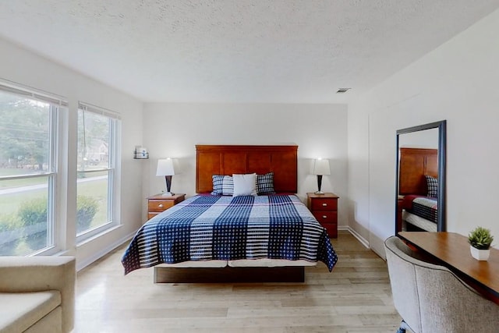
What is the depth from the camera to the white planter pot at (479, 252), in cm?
135.4
